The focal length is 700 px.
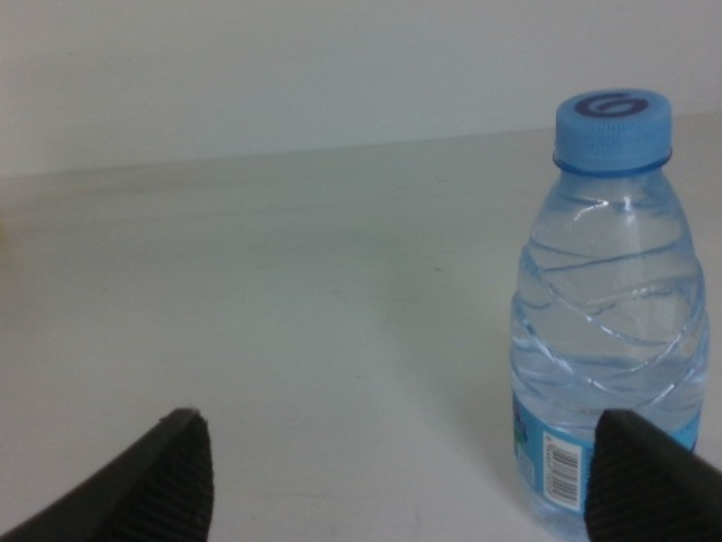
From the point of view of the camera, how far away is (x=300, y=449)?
1.073 ft

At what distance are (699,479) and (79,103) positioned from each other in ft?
2.131

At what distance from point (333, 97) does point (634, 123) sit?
45.5 cm

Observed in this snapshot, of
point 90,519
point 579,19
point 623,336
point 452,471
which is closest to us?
point 90,519

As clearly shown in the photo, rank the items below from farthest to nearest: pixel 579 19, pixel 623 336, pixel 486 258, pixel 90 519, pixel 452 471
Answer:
pixel 579 19
pixel 486 258
pixel 452 471
pixel 623 336
pixel 90 519

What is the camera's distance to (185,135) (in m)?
0.648

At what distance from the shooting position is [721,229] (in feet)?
1.446

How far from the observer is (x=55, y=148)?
66.9 centimetres

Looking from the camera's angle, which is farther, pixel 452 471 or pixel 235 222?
pixel 235 222

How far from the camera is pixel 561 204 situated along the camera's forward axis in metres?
0.204

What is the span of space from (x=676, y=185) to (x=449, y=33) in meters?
0.217

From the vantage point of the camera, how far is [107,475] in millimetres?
90

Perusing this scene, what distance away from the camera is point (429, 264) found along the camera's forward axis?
44.9 centimetres

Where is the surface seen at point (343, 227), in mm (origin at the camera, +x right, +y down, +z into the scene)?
(-12, -31, 507)

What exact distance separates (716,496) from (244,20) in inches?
22.35

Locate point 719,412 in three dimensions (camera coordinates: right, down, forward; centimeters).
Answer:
(15.8, 6.2, 31.1)

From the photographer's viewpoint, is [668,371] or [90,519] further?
[668,371]

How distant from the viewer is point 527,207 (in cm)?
49.5

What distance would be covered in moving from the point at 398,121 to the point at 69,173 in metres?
0.316

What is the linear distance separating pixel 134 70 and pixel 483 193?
32.7 cm

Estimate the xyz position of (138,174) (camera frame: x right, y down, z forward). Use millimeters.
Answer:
(-202, -88, 643)

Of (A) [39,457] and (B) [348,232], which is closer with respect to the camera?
(A) [39,457]

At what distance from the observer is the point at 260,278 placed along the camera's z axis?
1.517ft
